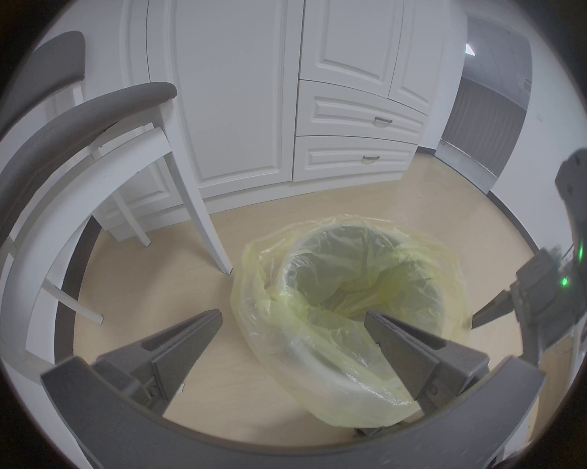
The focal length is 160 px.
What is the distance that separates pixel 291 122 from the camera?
17.40 inches

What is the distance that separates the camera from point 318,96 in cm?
40.0

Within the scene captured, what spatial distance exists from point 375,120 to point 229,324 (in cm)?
87.1

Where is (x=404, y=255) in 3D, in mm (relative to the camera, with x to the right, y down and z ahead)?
(168, 31, 208)

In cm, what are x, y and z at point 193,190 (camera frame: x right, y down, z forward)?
(-16.6, -7.5, 23.5)

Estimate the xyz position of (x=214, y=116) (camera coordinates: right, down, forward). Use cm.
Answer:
(-21.8, -32.9, 34.7)

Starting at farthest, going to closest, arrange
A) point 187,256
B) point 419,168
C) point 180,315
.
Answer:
point 419,168 → point 187,256 → point 180,315

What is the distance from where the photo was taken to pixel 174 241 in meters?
0.495

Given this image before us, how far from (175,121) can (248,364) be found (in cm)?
46.5

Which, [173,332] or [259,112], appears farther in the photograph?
[259,112]

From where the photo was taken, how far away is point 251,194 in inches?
23.80

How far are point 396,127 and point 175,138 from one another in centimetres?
85.5

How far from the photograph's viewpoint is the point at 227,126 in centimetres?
38.3

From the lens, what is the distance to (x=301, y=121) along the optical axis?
1.479ft

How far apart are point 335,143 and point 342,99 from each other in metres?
0.166

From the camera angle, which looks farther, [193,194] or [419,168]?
[419,168]

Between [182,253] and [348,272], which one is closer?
[348,272]

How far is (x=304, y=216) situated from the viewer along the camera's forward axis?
0.611 meters

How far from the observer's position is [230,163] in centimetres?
47.2

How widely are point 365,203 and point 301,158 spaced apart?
0.362m

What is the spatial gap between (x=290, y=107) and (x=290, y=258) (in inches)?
18.48

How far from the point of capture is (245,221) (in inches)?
22.76

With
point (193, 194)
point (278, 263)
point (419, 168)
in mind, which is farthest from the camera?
point (419, 168)
